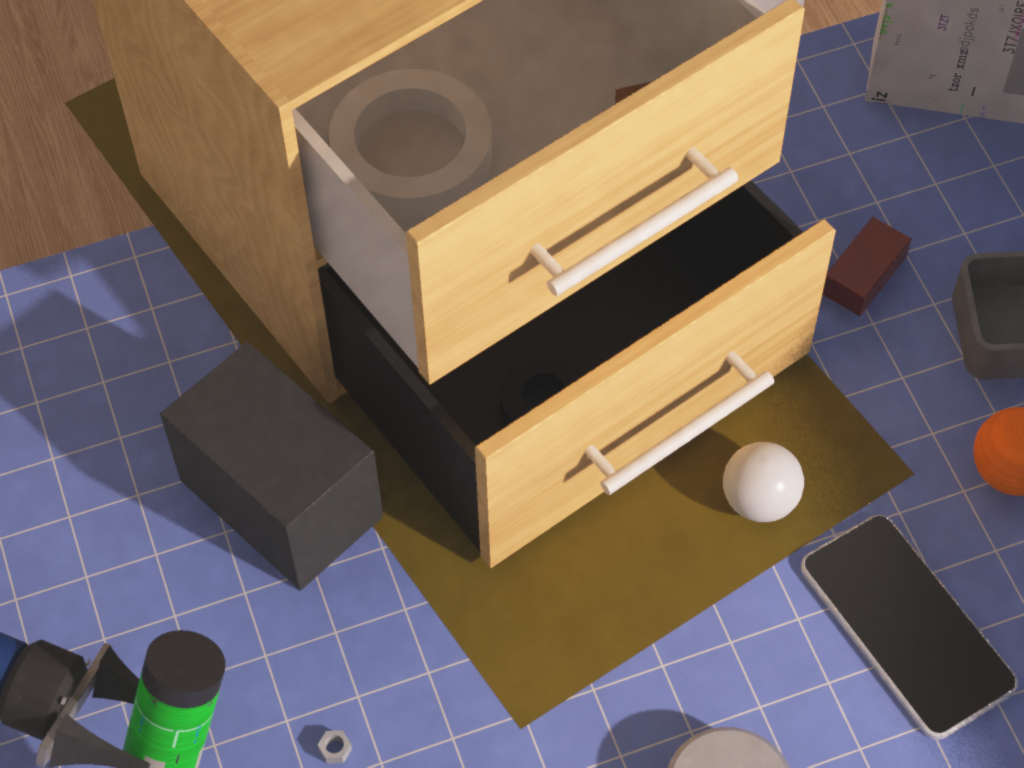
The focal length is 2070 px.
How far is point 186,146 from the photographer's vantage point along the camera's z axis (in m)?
1.472

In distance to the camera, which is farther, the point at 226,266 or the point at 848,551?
the point at 226,266

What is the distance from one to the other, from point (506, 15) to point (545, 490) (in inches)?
13.64

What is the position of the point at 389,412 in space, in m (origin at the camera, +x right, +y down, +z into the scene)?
(-0.086, 0.020, 1.459)

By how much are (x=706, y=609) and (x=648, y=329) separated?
0.227m

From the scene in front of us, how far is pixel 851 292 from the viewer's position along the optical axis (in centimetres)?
155.0

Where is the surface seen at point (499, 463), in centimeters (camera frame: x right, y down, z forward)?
(-0.8, 5.1, 133.3)

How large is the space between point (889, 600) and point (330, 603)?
1.276 feet

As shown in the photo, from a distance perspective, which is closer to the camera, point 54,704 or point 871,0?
point 54,704

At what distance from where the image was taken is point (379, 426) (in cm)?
150.4

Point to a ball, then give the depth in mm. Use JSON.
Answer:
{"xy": [763, 482], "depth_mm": 1434}

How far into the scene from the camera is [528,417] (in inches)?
52.40

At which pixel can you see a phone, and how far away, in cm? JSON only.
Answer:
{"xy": [909, 626], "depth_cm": 142.7}

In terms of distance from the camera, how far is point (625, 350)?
1.356 m

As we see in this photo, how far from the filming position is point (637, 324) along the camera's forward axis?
155.2 cm

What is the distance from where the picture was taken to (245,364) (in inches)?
56.51

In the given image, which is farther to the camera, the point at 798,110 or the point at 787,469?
the point at 798,110

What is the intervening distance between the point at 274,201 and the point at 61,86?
1.563m

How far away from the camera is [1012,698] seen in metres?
1.407
